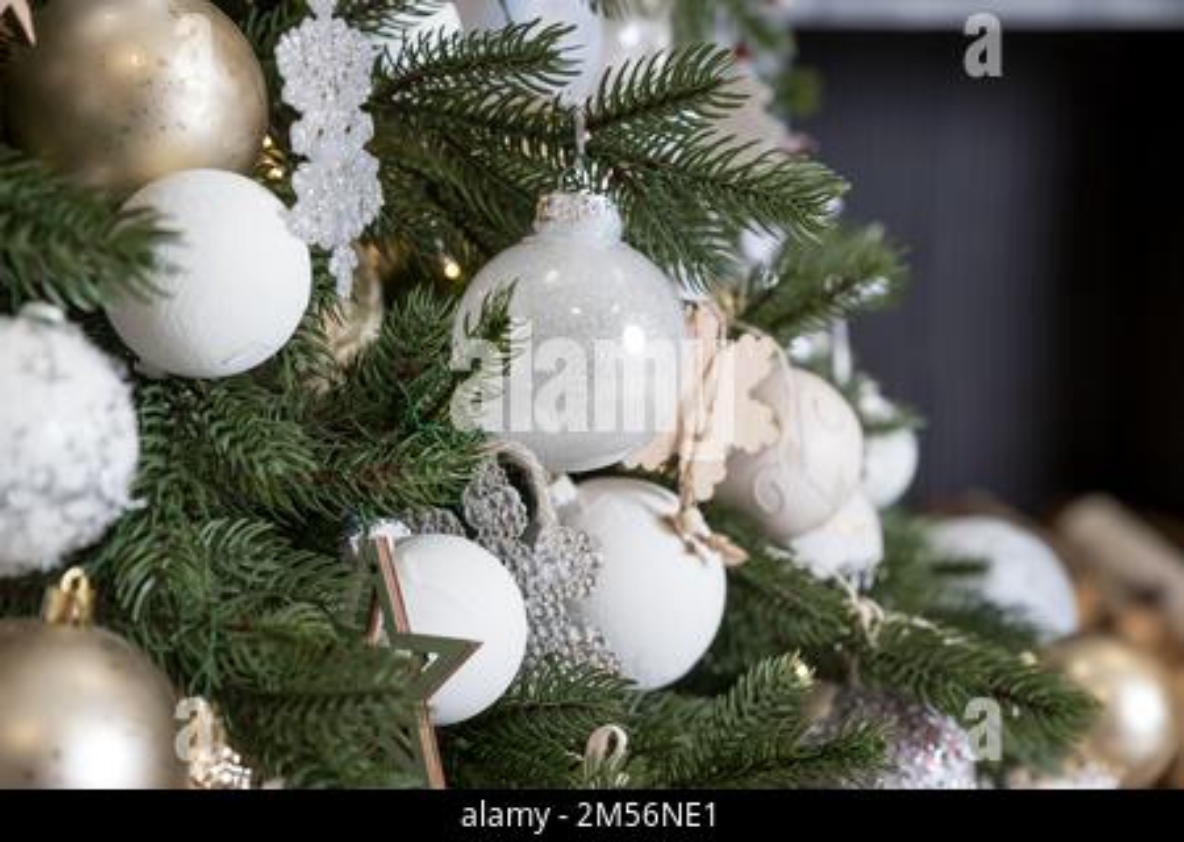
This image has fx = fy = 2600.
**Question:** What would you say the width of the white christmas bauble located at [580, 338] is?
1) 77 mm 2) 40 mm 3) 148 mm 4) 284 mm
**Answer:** 1

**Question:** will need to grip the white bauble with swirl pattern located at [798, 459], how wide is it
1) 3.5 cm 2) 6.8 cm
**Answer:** 2

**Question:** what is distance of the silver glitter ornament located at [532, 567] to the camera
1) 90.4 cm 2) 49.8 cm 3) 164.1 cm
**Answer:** 1

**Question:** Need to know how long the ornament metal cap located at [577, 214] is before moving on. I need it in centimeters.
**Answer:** 2.9 cm.

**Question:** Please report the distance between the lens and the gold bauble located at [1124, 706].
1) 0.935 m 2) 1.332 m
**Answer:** 2

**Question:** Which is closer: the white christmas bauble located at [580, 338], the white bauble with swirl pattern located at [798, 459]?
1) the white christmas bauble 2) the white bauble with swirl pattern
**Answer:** 1

